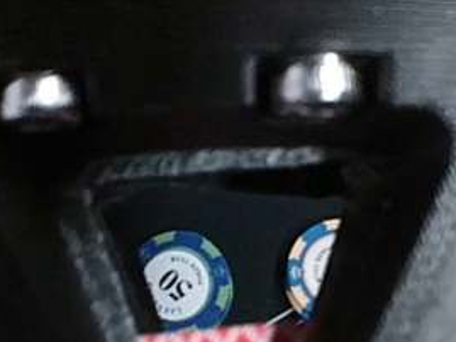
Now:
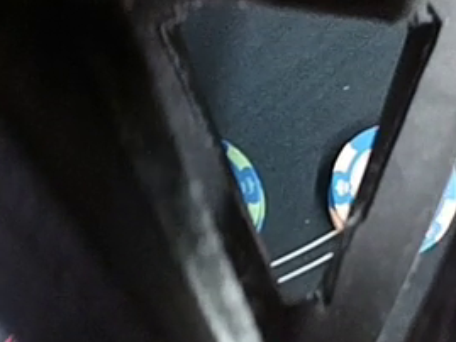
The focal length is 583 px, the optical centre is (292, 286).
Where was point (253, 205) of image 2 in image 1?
[223, 287]
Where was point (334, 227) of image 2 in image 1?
[290, 305]
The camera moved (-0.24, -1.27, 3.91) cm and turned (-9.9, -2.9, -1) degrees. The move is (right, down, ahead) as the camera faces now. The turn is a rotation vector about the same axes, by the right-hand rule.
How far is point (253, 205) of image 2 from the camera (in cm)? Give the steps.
In image 1: (223, 287)
Lens distortion: small
With the camera's turn undone = (223, 287) rotated by (9.9, 2.9, 1) degrees = (253, 185)
Parallax in y = 185 - 205 = -20 px
Pixels from centre = 185 - 286 = -101 px
Depth = (focal length * move down - pixels from centre * move ahead) / parallax = (583 * (-1.27) - (-101) * 3.91) / (-20) = (-740.41 - (-394.91)) / (-20) = -345.5 / (-20) = 17.3 cm
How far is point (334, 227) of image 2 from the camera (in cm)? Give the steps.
In image 1: (290, 305)
Lens distortion: small
With the camera's turn undone = (290, 305) rotated by (9.9, 2.9, 1) degrees = (320, 204)
Parallax in y = 204 - 227 = -23 px
Pixels from centre = 204 - 286 = -82 px
Depth = (focal length * move down - pixels from centre * move ahead) / parallax = (583 * (-1.27) - (-82) * 3.91) / (-23) = (-740.41 - (-320.62)) / (-23) = -419.79 / (-23) = 18.3 cm
